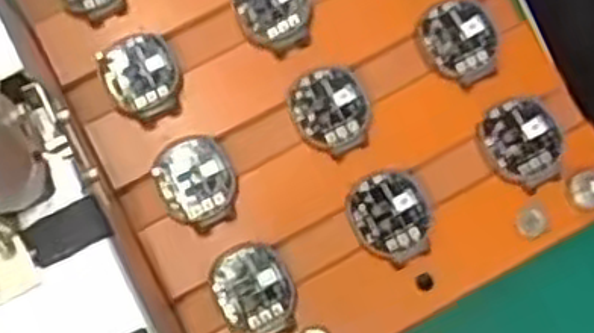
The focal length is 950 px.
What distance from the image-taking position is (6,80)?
0.250 meters

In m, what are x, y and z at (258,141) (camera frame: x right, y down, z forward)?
(-0.013, -0.008, 0.314)

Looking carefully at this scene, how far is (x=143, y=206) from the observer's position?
12.22 inches

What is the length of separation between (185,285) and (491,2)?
5.47 inches

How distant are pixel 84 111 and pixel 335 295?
0.102m

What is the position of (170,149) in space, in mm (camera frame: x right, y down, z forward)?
(-41, -6, 312)

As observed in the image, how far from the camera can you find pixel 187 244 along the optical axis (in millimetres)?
308

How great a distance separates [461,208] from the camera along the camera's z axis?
312mm

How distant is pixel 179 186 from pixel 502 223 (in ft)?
0.343

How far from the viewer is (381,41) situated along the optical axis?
31.9cm

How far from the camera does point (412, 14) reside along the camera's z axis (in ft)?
1.048

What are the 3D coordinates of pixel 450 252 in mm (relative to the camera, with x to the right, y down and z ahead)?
(49, 27, 309)

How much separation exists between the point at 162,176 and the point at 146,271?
0.031m

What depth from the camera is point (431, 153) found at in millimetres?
313

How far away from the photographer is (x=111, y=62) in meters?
0.313

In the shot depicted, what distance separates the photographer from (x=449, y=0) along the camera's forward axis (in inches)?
12.55

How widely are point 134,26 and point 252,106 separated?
0.159 ft

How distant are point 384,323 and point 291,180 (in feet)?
0.176
